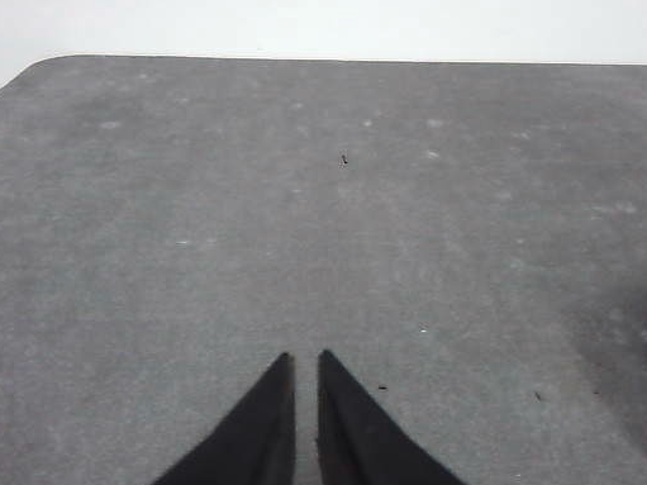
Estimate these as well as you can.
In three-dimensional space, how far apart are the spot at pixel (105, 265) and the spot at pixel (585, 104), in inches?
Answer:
19.8
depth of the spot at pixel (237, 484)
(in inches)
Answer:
3.0
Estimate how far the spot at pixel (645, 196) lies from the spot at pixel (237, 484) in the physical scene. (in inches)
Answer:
17.8
